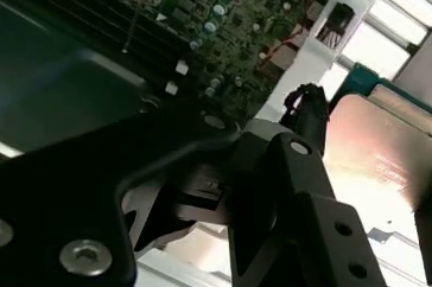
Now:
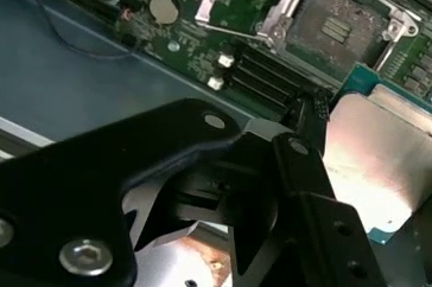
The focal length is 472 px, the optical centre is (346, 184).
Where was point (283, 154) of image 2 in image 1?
on the gripper
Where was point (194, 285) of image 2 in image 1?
hidden
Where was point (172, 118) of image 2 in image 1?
on the gripper
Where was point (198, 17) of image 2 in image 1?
out of view
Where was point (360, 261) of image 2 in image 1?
on the gripper
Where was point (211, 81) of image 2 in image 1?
out of view
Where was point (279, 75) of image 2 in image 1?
out of view
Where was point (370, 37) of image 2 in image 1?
out of view
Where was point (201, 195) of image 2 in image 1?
on the gripper
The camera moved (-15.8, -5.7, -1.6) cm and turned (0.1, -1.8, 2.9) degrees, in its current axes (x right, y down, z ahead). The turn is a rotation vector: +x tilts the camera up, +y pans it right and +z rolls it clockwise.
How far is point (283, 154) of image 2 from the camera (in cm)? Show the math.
Same point in image 1: it moves with the camera, so can't triangulate
Estimated depth ~ 10.8 cm
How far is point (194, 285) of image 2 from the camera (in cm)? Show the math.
Same point in image 1: hidden, so can't triangulate
Estimated depth ~ 47.6 cm
